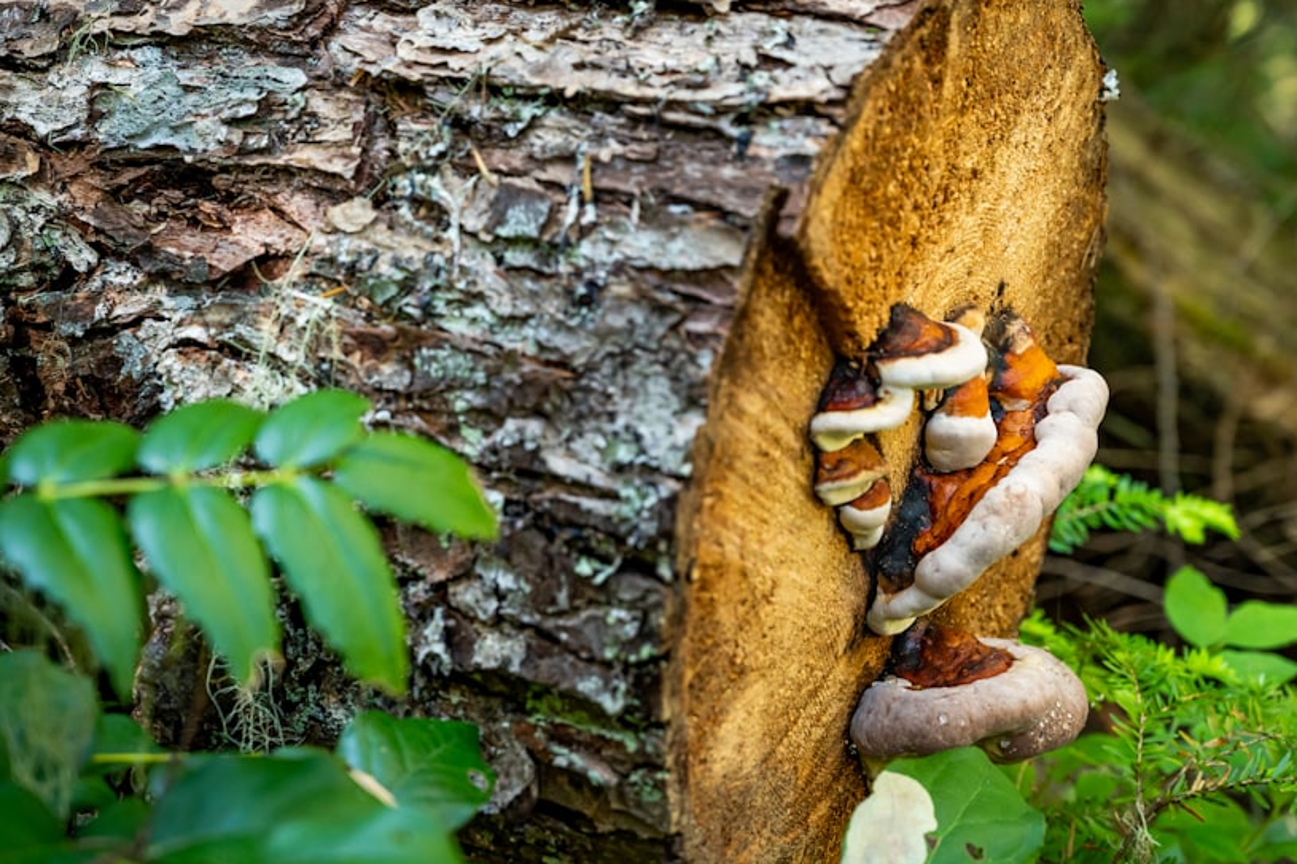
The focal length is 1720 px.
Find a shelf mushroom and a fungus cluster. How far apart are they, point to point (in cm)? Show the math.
Shelf mushroom: pixel (995, 486), depth ≈ 68.6 cm
Fungus cluster: pixel (955, 521), depth ≈ 70.7 cm
Offset in the image plane ≈ 2.1 cm
Depth offset = 70.7 − 68.6 = 2.1 cm
Distance = √(offset in the image plane² + depth offset²) = √(2.1² + 2.1²) = 3.0 cm
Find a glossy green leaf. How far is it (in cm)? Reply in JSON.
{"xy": [299, 832], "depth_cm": 48.9}
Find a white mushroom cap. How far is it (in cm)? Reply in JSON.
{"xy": [1008, 505], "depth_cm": 67.0}
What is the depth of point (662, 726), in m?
0.60
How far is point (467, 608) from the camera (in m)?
0.61
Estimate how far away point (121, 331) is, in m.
0.66
